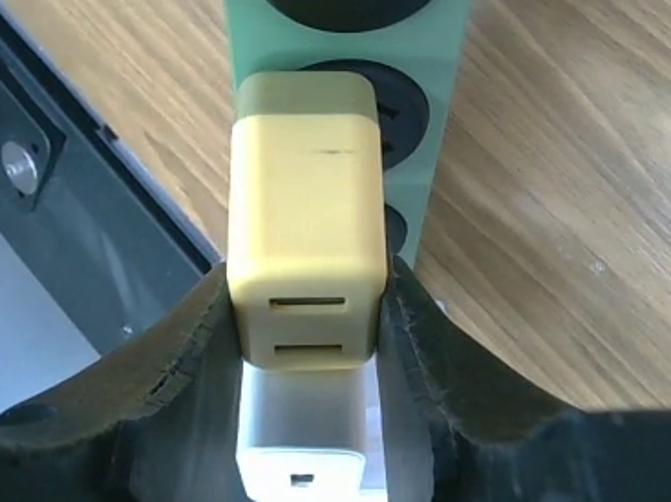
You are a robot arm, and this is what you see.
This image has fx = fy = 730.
fingertip distance (the yellow plug @ (x=308, y=219)): 3.1 centimeters
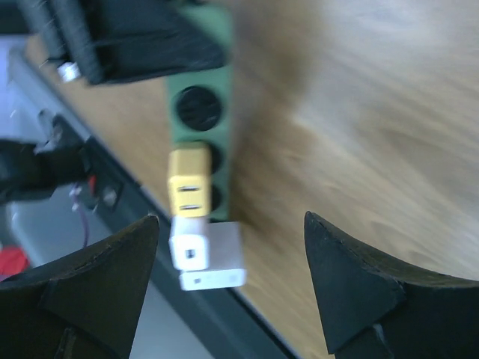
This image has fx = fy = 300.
fingertip distance (the white plugs): 10.1 centimeters
